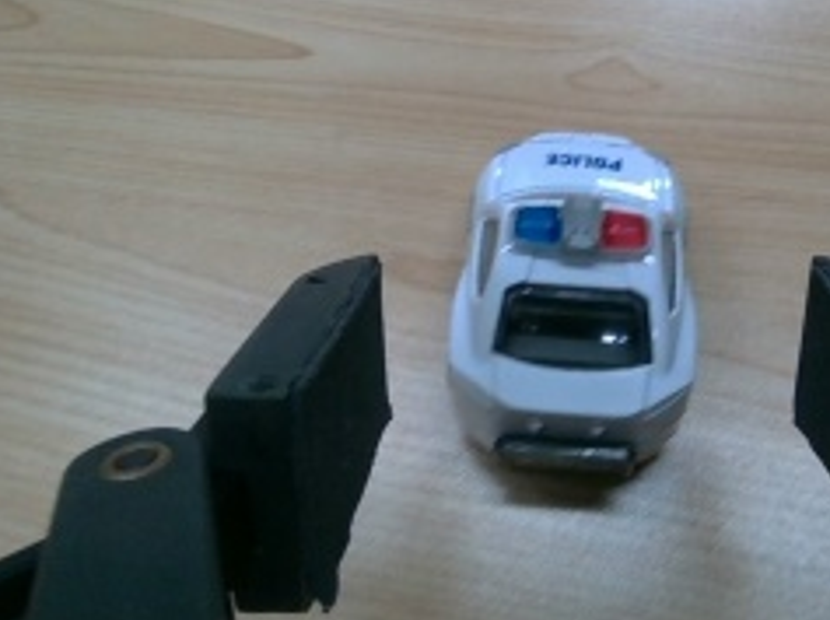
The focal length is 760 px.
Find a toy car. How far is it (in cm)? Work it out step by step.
Pixel: (576, 310)
Edges: (457, 302), (695, 302)
Apparent size = 695 - 457 = 238 px
Physical size ≈ 3.9 cm
Distance from the camera = focal length × physical size / apparent size = 760 × 3.9 / 238 = 12.5 cm
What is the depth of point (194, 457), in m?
0.067
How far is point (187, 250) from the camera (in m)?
0.158
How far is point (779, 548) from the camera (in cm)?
12.9
